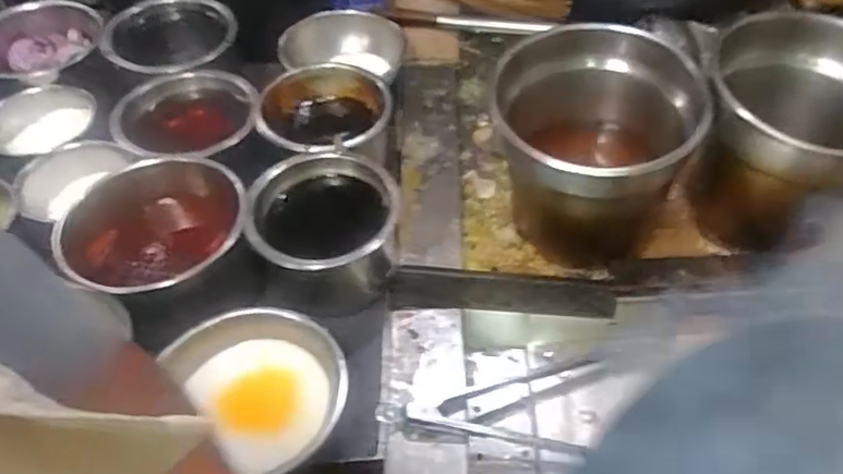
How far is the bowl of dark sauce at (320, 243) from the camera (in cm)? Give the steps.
Endpoints: (320, 152), (320, 316)
Physical span ≈ 18.1 cm
Span in the image = 316 − 152 = 164 px
Focal length ≈ 650 px
Depth = focal length × physical span / span in the image = 650 × 18.1 / 164 = 71.7 cm
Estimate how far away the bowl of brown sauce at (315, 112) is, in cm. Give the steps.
Endpoints: (257, 111), (393, 110)
Physical span ≈ 16.7 cm
Span in the image = √((393 − 257)² + (111 − 110)²) = 136 px
Depth = focal length × physical span / span in the image = 650 × 16.7 / 136 = 79.8 cm
